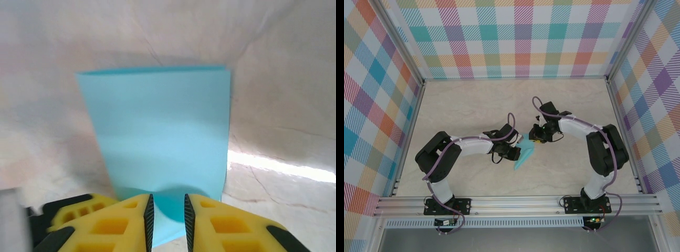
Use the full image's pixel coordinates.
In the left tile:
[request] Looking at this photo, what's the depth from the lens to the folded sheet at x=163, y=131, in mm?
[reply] 136
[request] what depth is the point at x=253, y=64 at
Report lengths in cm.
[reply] 9.4
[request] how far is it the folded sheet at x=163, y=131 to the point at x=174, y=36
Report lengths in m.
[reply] 0.058
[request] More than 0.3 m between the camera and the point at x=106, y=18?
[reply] Nope
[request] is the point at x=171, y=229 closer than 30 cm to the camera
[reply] Yep
